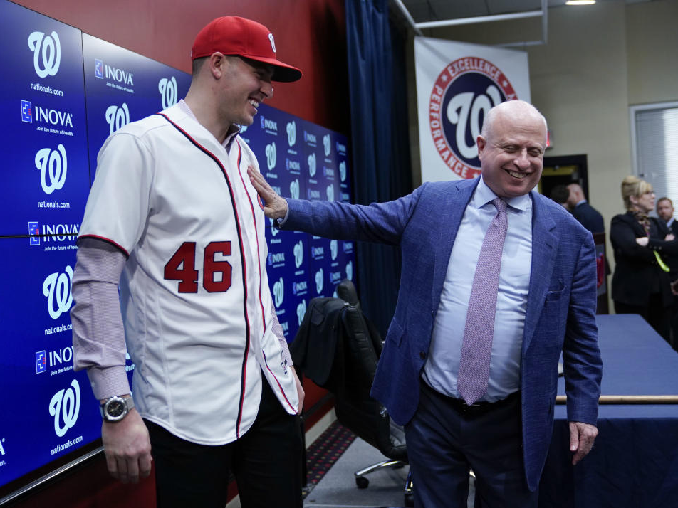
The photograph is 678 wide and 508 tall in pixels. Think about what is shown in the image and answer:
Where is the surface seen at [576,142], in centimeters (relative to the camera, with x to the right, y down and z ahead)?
(260, -122, 731)

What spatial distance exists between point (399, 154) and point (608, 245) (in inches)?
113

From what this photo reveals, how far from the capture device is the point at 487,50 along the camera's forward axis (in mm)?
5788

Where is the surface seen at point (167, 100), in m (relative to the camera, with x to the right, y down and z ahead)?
(-0.65, -0.58, 2.55)

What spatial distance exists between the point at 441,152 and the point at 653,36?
3504mm

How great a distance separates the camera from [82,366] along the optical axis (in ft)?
3.73

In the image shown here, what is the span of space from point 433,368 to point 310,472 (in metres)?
2.07

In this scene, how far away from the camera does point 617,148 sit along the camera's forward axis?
7213mm

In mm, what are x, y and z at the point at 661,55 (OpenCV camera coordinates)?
(3540, -2179, 7338)

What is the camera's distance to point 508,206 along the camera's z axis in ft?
5.84

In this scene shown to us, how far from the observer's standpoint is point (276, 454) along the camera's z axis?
143 centimetres

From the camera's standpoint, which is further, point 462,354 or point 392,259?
point 392,259

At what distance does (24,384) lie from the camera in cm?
177

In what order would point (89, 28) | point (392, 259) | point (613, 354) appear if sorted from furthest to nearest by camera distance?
point (392, 259)
point (613, 354)
point (89, 28)

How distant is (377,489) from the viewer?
3.30 m

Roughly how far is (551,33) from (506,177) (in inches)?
249

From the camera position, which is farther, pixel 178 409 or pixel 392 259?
pixel 392 259

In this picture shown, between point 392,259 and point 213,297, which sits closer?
point 213,297

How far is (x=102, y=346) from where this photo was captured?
115 centimetres

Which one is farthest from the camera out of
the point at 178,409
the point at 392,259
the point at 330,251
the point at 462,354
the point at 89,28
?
the point at 392,259

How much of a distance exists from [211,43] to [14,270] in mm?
840

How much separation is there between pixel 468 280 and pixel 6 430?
4.09 feet

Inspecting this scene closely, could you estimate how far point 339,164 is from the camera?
15.8 feet
